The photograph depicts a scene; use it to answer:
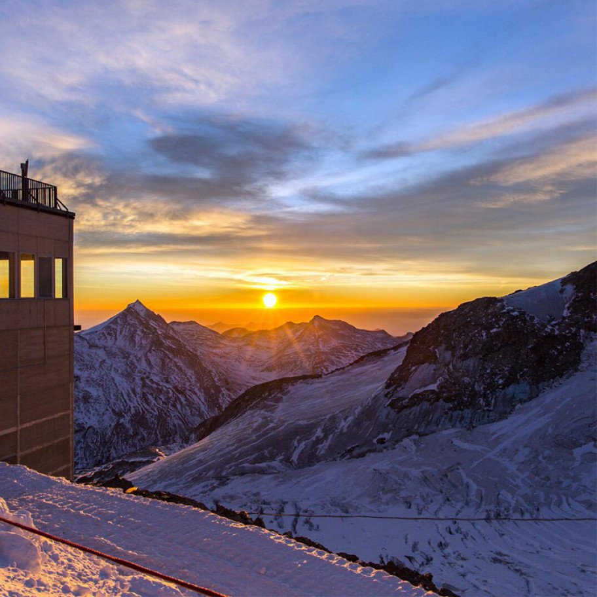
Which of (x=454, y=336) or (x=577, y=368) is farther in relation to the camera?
(x=454, y=336)

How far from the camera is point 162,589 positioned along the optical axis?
24.0ft

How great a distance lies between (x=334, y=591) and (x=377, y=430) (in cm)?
3137

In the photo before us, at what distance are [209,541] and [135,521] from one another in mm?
1790

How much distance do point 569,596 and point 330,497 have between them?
562 inches

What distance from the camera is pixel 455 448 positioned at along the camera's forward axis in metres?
32.8

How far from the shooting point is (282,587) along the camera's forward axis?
324 inches

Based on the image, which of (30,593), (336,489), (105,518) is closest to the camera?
(30,593)

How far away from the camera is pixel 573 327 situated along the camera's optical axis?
3891 centimetres

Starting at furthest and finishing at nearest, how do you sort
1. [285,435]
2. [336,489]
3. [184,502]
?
1. [285,435]
2. [336,489]
3. [184,502]

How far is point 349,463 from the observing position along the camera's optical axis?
3406cm

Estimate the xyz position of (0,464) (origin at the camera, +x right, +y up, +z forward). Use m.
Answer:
(-8.51, -4.75, 13.48)

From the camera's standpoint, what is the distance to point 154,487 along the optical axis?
37.3m

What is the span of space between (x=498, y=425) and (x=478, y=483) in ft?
23.3

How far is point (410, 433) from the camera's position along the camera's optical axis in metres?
36.9

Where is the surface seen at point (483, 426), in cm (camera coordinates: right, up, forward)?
(1363, -943, 3475)

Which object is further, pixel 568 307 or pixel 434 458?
pixel 568 307

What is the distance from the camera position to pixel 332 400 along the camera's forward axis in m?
51.2

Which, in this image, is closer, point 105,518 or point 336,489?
point 105,518

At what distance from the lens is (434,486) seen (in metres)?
28.6

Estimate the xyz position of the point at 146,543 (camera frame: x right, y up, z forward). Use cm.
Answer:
(-293, -474, 911)

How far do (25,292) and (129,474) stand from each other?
33967 mm

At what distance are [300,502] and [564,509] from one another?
1448 centimetres
